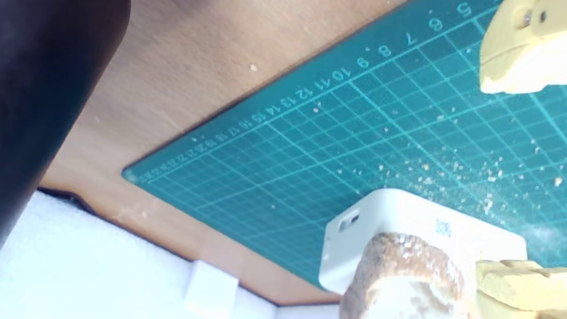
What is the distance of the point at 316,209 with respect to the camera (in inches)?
16.17

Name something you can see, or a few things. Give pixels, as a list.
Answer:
- bread [404,293]

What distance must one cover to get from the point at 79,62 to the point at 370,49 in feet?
0.498

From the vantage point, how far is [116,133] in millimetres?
378

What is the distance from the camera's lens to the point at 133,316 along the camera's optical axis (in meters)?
0.525

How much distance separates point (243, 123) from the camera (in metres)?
0.326

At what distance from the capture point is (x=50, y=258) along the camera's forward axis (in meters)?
0.480

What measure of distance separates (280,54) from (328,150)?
9.1cm

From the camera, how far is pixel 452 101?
271mm

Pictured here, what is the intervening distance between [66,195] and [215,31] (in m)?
0.342

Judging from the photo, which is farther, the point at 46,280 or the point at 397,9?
the point at 46,280

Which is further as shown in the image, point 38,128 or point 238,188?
point 238,188

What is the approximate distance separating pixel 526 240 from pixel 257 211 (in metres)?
0.229

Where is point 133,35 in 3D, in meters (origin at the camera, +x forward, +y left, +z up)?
(0.280, 0.095, 0.079)

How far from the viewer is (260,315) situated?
65.6cm

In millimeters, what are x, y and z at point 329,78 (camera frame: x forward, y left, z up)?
(274, -28, 49)

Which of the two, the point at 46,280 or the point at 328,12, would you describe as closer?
the point at 328,12

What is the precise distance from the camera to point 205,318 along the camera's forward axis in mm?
590
